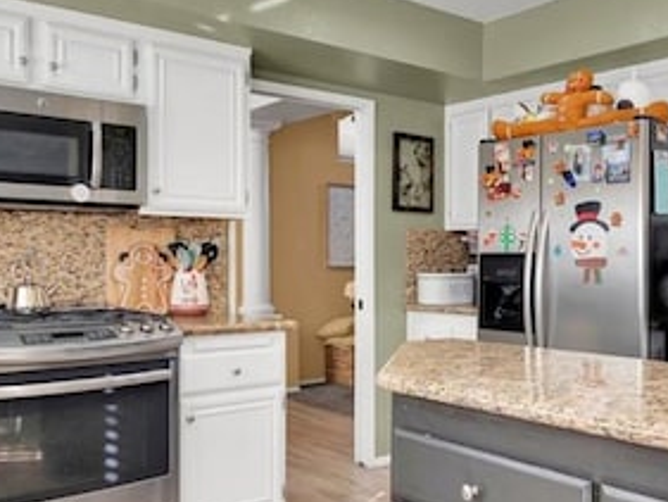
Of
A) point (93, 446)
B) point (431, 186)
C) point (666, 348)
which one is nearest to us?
point (93, 446)

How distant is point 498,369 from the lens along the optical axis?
66.6 inches

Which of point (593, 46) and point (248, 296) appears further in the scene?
point (248, 296)

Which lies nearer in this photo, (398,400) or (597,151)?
(398,400)

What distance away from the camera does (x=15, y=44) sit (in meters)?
3.10

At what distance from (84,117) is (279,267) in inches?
163

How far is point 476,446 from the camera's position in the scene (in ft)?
5.01

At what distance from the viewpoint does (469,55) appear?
426 cm

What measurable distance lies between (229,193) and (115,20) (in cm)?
83

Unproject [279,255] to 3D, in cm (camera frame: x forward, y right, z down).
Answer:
(727, -48, 5)

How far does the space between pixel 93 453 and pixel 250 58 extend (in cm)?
198

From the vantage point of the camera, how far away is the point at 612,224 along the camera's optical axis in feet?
11.2

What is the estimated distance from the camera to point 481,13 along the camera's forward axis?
4.17 meters

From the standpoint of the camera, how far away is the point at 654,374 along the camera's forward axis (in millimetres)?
1643

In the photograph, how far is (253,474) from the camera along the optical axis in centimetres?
330

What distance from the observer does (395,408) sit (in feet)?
5.73

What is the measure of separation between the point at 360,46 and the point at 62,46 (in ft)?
4.38

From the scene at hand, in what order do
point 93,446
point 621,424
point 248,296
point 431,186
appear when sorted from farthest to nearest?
point 248,296, point 431,186, point 93,446, point 621,424

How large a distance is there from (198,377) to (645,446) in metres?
2.23

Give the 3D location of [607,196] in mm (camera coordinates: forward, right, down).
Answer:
(3427, 1223, -243)

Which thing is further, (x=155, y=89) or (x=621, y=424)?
(x=155, y=89)

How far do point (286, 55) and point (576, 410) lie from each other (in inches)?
115

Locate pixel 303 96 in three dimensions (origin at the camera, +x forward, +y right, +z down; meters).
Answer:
(4.33, -0.15, -0.83)
